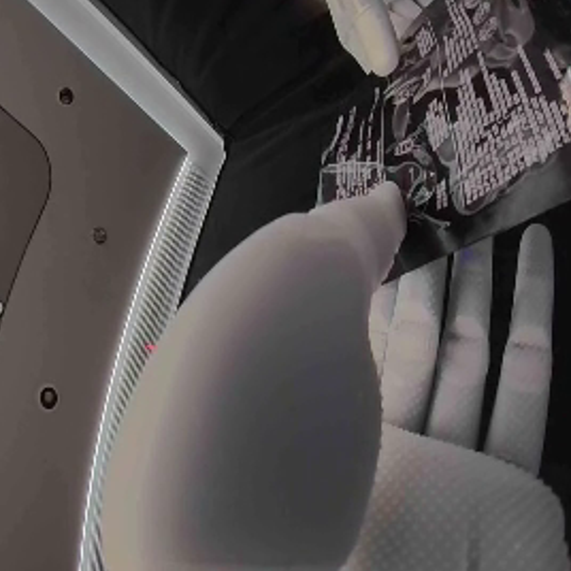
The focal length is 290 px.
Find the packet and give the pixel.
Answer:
[493,107]

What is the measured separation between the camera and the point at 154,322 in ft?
4.13

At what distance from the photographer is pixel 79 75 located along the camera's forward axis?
1.05 meters

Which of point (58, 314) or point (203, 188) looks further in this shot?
point (203, 188)

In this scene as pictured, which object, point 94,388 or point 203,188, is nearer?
point 94,388

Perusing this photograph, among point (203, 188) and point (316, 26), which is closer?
point (316, 26)

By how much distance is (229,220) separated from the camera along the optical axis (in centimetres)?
129.1

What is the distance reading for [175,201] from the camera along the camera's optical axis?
1.39 metres

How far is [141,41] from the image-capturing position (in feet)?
4.04

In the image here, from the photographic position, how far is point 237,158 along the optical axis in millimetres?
1460

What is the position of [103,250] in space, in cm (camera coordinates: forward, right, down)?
(113.3, -80.5, -11.9)

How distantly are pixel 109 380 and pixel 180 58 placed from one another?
4.240 feet

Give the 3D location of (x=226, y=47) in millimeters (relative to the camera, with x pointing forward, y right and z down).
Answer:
(1166, -293, -887)

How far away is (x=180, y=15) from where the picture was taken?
109.9 cm

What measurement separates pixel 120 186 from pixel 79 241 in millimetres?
280

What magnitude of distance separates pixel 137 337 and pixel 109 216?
17.77 inches

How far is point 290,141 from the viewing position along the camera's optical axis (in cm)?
116.4

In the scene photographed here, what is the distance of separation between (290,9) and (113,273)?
115.5cm
